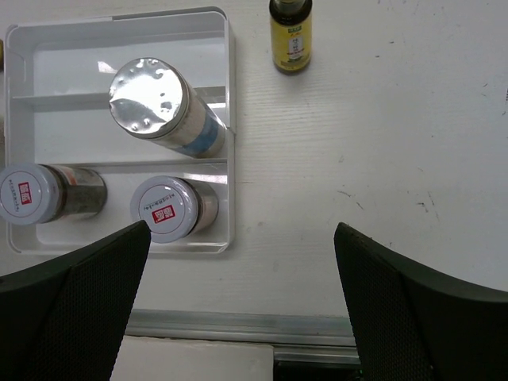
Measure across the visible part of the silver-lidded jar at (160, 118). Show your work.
True size ~ 5.4 cm
Edge pixels: (141, 138), (191, 88)
Apparent size = sqrt((191 - 141)**2 + (138 - 88)**2) = 71 px
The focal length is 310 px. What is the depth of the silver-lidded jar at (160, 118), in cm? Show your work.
Distance = focal length * true size / apparent size = 310 * 5.4 / 71 = 23.6 cm
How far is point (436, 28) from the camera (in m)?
0.345
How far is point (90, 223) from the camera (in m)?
0.391
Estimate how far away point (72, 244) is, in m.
0.393
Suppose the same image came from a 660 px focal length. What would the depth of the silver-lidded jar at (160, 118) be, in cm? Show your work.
Distance = focal length * true size / apparent size = 660 * 5.4 / 71 = 50.2 cm
